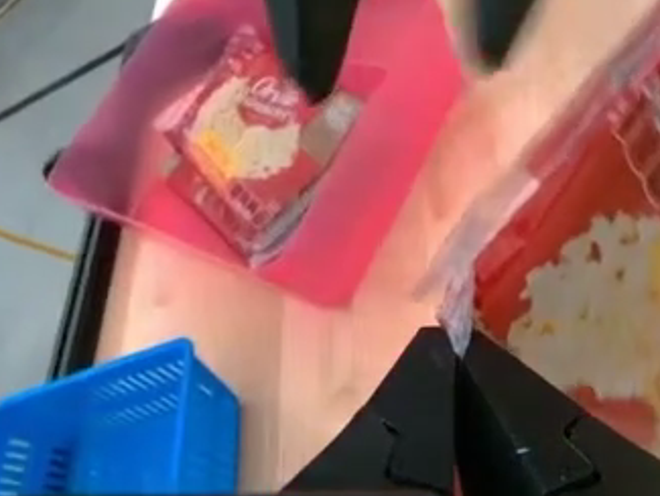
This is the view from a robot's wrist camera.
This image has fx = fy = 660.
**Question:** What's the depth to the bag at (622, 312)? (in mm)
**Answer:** 128 mm

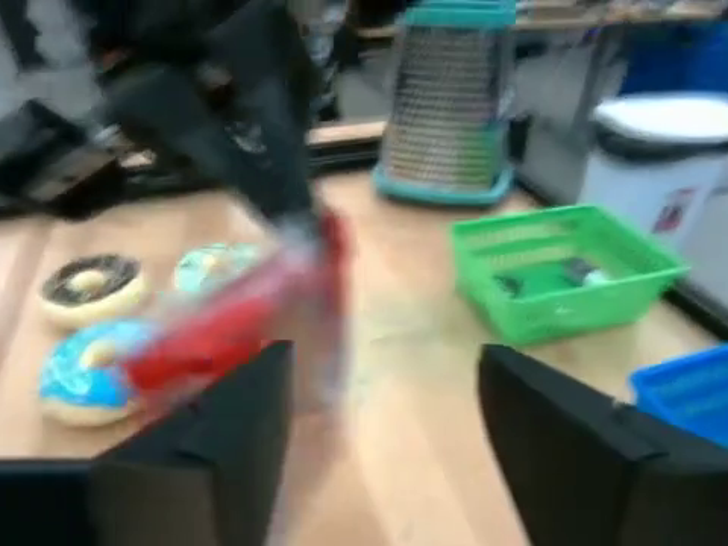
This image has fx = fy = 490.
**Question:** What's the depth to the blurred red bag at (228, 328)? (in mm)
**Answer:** 131 mm

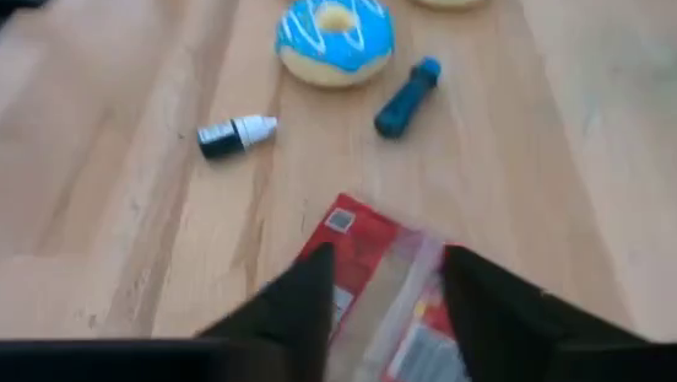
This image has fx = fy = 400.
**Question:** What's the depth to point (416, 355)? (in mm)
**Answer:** 184 mm

